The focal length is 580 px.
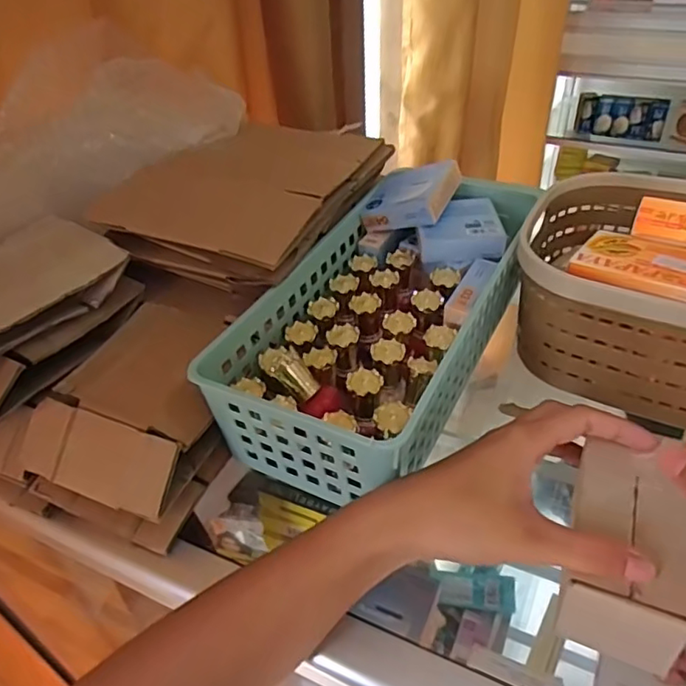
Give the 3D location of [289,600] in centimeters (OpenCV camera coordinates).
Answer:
(-2.5, 11.9, 26.8)

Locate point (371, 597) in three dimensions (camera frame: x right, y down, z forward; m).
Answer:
(0.021, 0.187, 0.428)

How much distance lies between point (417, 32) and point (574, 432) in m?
0.82

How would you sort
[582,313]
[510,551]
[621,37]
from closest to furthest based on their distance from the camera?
[510,551] → [582,313] → [621,37]

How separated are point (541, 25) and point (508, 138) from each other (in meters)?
0.23

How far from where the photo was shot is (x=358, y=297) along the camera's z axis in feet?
1.38

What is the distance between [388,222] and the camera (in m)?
0.46

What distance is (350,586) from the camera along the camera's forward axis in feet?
0.91

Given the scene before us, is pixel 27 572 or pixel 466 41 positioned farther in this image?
pixel 466 41

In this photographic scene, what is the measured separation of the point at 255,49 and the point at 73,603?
2.232ft

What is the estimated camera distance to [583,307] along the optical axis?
36.1 cm

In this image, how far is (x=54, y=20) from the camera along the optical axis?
55.1cm

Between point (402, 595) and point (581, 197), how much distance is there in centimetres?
33.3

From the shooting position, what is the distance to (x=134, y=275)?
426mm

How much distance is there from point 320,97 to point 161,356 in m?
0.41

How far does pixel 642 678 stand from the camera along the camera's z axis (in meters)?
0.45

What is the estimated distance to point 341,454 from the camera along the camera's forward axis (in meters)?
0.31

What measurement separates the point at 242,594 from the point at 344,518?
2.32 inches

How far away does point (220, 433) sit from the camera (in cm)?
37.2

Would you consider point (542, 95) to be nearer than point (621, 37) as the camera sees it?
Yes

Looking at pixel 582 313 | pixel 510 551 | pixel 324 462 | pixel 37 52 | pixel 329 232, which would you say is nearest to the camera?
pixel 510 551

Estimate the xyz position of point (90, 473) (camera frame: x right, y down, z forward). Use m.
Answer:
(-0.151, 0.078, 0.348)
